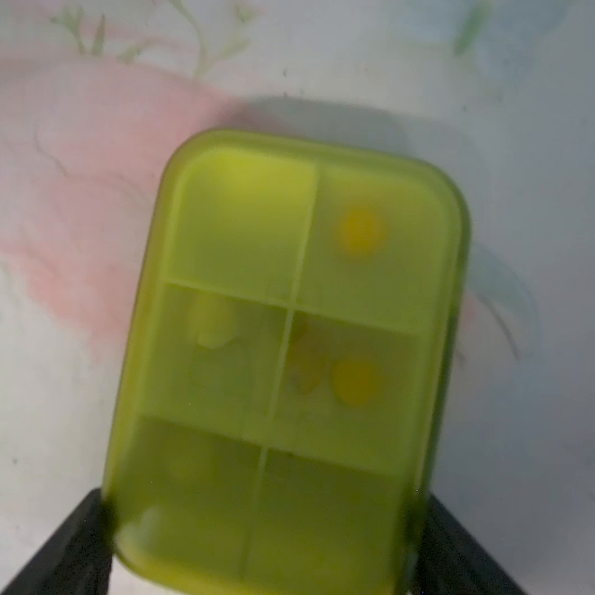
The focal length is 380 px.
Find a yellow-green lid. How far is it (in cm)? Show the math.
Position in the image: (292, 245)
Edge pixels: (126, 349), (441, 404)
Size in the image = √((441 - 126)² + (404 - 349)²) = 320 px
Actual size ≈ 6.8 cm
Distance from the camera = focal length · actual size / size in the image = 380 · 6.8 / 320 = 8.1 cm
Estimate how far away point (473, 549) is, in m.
0.071
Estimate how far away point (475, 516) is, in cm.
10.1
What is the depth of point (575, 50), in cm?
10.5
